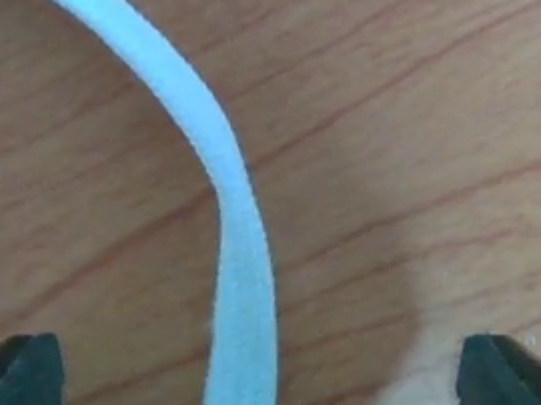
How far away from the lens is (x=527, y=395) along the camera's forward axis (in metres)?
0.080

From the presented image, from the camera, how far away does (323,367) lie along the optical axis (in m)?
0.111

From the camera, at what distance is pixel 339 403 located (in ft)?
0.369

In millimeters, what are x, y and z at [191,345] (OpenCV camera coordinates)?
(-11, 19, 108)

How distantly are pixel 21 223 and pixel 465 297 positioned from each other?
6.2 cm

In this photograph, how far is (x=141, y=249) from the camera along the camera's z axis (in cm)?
10.6

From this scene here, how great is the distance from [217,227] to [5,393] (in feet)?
0.115

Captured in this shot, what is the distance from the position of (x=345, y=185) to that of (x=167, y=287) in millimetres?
28

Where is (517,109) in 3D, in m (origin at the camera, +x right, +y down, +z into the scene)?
(0.035, -0.013, 0.112)

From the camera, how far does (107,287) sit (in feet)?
0.346

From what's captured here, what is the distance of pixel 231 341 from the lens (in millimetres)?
109

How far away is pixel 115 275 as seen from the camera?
0.106m

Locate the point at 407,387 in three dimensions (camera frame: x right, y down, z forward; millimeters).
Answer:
(19, 26, 114)

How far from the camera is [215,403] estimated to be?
109 millimetres

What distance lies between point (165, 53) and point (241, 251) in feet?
0.094

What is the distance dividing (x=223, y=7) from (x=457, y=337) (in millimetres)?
57

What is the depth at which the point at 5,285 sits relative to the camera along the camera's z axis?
103 millimetres

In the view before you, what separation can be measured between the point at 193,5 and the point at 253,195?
0.027m
